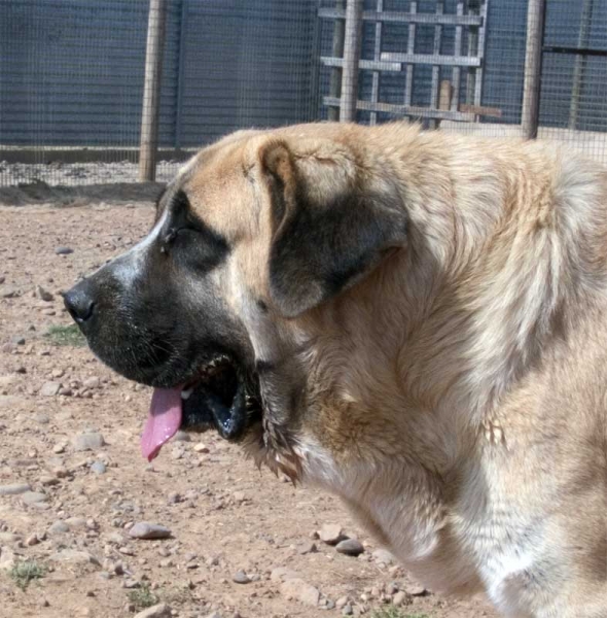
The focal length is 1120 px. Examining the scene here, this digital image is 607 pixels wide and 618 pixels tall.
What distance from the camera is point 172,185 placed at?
3.38 meters

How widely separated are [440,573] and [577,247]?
3.32 ft

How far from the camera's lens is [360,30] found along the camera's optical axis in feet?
36.2

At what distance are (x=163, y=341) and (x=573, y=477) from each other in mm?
1240

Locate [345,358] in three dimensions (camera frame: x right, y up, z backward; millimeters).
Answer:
(117, -140, -3141)

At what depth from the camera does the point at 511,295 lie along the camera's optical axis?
10.0 feet

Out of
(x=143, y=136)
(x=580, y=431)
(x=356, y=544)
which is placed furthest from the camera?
(x=143, y=136)

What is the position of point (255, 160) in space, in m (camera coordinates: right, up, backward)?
(-0.14, 0.42, -3.20)

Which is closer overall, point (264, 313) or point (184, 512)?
point (264, 313)

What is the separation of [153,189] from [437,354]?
9.38 m

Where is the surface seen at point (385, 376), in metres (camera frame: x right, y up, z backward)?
(0.23, -0.19, -3.13)

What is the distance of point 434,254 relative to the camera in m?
3.11

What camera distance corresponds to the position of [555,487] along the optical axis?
9.57ft

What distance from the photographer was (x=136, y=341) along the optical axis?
335cm

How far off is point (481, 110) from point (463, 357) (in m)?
10.6

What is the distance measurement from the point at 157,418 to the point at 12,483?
61.5 inches

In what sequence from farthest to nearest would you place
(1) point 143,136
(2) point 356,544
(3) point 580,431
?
(1) point 143,136 > (2) point 356,544 > (3) point 580,431

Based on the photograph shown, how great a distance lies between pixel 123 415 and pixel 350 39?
6.26m

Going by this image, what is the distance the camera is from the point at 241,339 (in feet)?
10.7

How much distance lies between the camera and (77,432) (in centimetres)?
548

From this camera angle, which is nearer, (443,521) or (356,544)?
(443,521)

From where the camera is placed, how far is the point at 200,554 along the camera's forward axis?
445 cm

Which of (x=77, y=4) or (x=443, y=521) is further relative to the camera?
(x=77, y=4)
